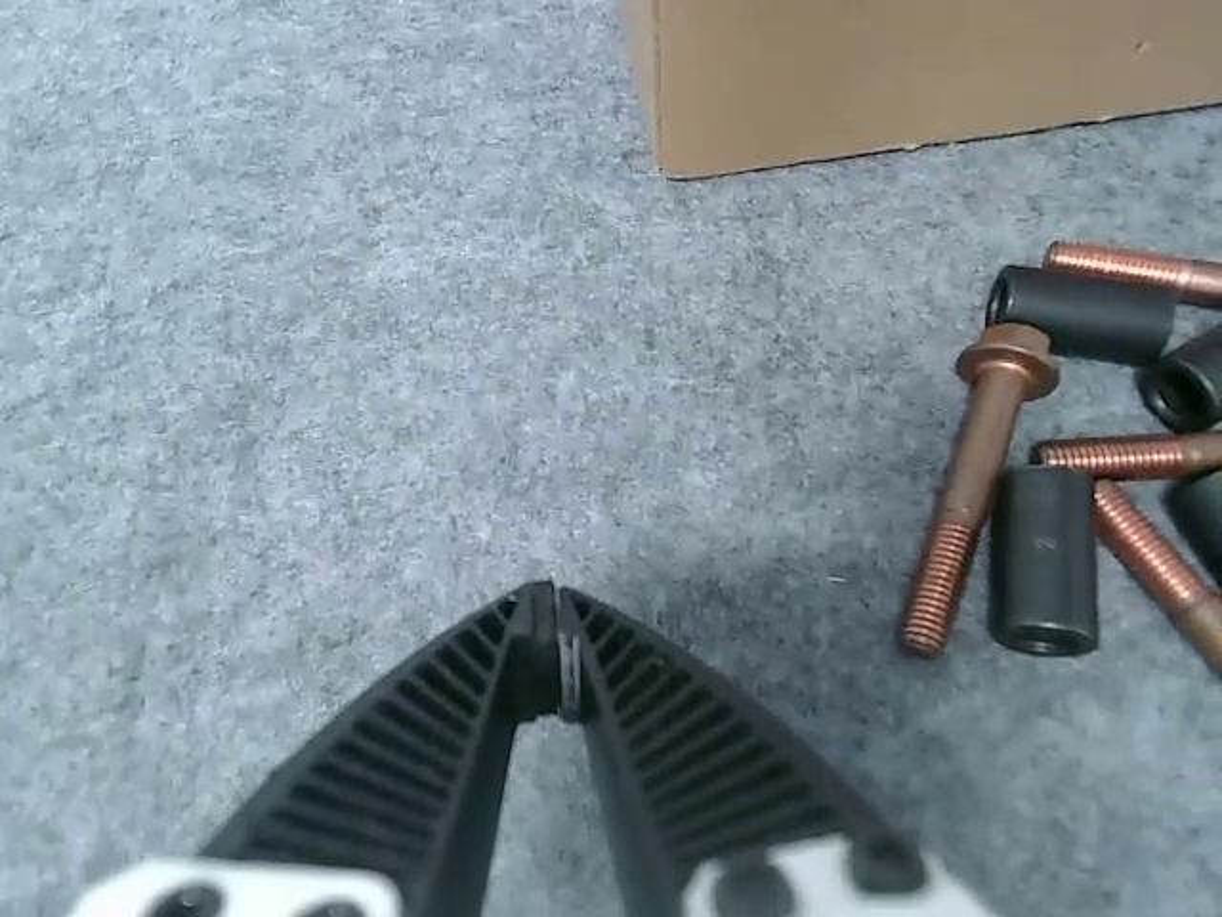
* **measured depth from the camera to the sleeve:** 163 mm
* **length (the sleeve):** 37 mm
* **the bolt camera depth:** 176 mm
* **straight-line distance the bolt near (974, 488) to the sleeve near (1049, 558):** 20 mm
